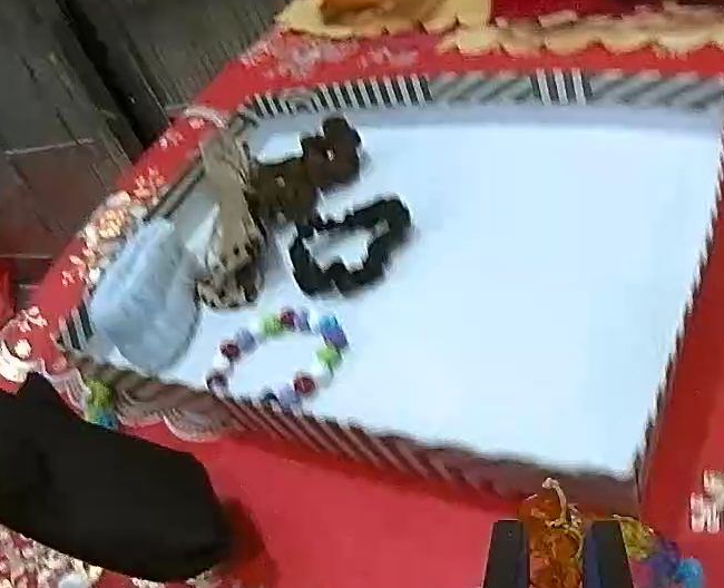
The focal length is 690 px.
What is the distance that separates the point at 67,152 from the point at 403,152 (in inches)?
53.48

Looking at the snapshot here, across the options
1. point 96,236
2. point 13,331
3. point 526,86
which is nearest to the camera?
point 526,86

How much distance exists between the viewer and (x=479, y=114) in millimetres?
401

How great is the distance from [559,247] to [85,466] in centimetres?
22.6

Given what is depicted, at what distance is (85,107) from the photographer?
1303mm

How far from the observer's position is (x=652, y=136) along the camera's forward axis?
1.129 ft

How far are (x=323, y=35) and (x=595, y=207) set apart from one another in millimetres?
400

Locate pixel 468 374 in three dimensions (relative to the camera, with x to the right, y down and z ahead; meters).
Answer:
(0.044, 0.034, 0.283)

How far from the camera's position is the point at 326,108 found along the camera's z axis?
1.514ft

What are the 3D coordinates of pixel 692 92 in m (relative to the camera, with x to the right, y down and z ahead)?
(0.164, -0.109, 0.316)

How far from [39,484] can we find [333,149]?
268mm

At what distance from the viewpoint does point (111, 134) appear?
1.345 metres

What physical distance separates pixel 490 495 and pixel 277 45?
0.533 metres

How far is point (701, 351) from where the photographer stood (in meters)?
0.248

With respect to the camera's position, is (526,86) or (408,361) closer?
(408,361)

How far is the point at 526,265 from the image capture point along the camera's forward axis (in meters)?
0.313

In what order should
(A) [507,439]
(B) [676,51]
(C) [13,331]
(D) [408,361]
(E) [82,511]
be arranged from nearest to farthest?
(E) [82,511] < (A) [507,439] < (D) [408,361] < (B) [676,51] < (C) [13,331]

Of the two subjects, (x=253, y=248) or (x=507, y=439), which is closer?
(x=507, y=439)

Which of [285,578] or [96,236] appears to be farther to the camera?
[96,236]

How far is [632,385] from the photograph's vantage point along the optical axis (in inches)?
9.73

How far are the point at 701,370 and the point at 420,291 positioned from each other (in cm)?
13.8

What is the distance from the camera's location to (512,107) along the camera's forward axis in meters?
0.386

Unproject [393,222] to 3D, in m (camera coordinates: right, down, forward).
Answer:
(0.016, -0.037, 0.355)
